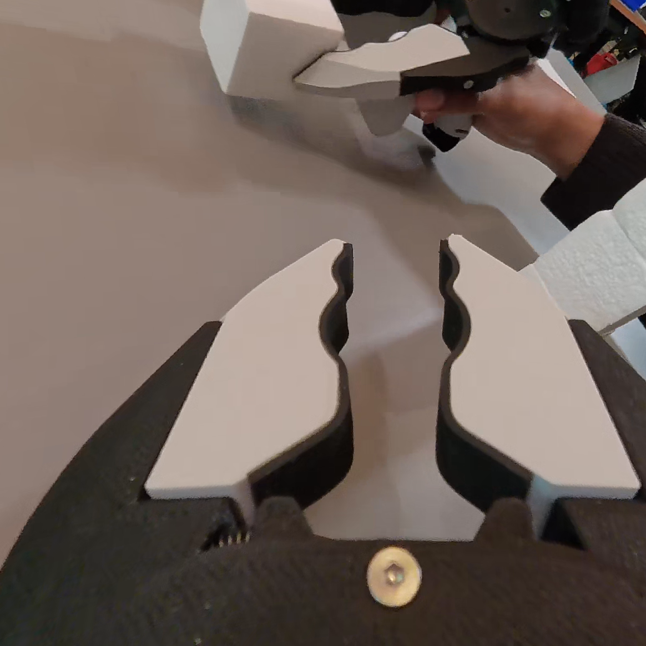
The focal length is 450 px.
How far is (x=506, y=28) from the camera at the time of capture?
0.683 ft

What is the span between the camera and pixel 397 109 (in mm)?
247

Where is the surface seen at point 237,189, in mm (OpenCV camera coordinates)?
(-39, -68, 226)

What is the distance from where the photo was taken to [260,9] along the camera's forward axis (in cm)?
19.1

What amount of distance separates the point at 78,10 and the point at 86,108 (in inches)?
2.77

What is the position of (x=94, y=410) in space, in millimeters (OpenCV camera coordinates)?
(-68, 25, 159)

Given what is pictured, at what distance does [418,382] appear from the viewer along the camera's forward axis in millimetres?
219

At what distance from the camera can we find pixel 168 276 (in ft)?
0.62

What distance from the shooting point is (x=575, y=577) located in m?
0.05

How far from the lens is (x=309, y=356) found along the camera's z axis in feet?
0.29

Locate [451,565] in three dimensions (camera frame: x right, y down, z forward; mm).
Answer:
(15, 27, 52)

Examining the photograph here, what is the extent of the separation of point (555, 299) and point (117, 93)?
9.39 inches

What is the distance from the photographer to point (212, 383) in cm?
8.5

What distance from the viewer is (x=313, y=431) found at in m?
0.07
